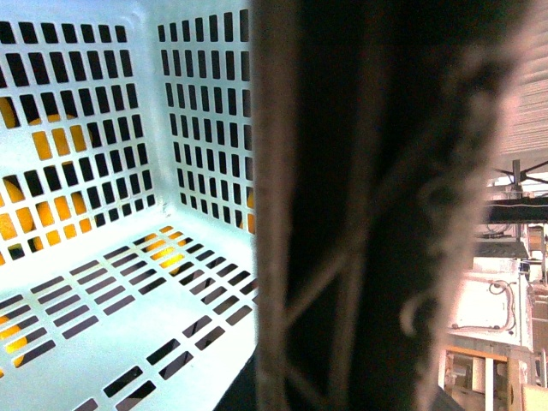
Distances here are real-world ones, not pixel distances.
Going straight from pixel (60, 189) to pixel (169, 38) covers 15 cm.
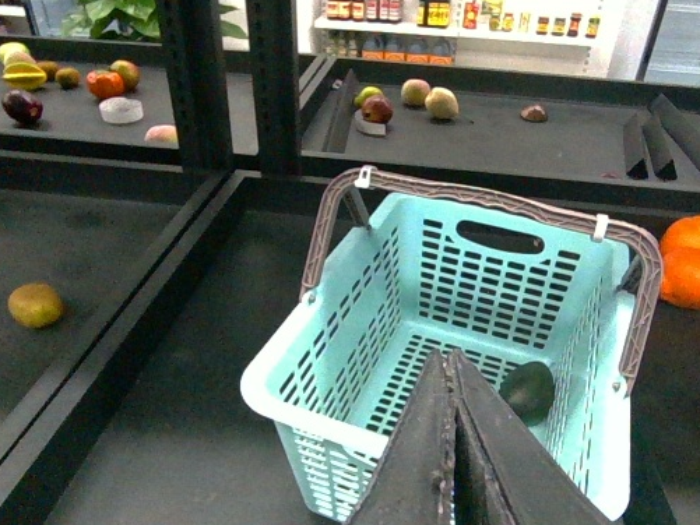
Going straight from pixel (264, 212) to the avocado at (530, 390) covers 61 cm.
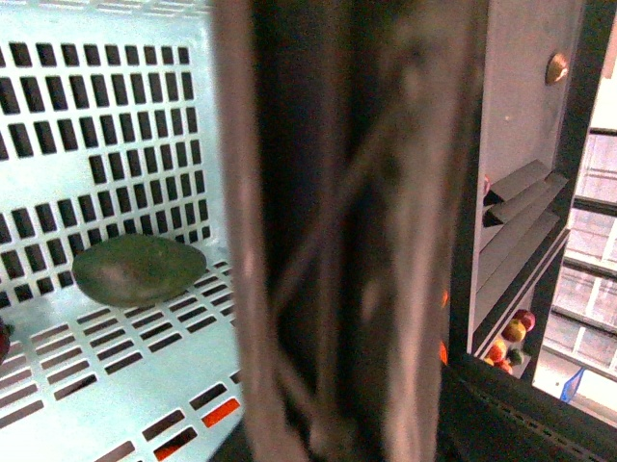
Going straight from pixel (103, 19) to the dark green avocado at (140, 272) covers 18 cm.
